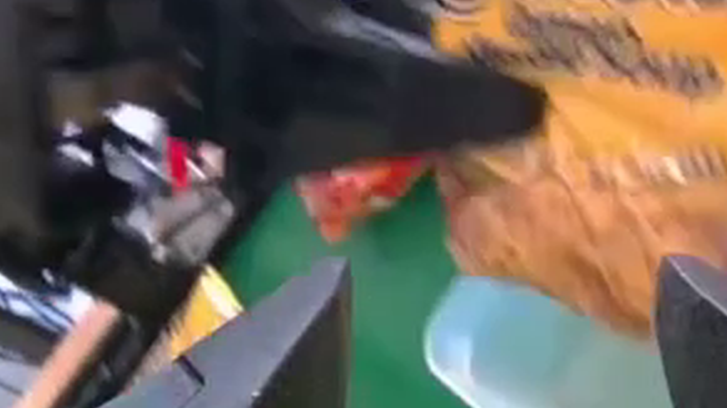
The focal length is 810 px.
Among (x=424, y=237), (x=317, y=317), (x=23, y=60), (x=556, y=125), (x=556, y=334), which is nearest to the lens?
(x=317, y=317)

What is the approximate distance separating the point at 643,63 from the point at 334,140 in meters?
0.078

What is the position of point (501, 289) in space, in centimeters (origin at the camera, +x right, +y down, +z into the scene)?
(5.5, 3.4, 32.0)

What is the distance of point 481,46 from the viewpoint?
0.674 feet

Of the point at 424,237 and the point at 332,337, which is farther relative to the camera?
the point at 424,237

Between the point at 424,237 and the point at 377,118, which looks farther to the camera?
the point at 424,237

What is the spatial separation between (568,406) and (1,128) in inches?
9.52

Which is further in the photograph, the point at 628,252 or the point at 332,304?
the point at 628,252

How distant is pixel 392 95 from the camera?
0.200 metres

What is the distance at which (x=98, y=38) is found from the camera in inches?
6.99

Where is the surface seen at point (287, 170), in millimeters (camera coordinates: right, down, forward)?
(-19, -9, 214)

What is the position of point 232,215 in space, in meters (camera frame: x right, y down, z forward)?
(-0.094, 0.008, 0.615)

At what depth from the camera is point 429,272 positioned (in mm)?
440

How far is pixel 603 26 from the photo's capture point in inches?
6.96

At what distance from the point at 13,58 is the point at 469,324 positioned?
20.1 cm

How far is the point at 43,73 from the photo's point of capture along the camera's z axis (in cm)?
17.0

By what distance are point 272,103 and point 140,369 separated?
0.456 m

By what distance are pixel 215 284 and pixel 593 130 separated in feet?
1.379

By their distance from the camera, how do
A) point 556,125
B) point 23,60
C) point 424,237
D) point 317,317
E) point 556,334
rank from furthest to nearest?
1. point 424,237
2. point 556,334
3. point 556,125
4. point 23,60
5. point 317,317

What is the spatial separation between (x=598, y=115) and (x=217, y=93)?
91 mm

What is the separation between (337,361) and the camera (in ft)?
0.312

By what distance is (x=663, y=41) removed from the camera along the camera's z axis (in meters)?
0.168

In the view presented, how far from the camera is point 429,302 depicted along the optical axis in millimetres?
428
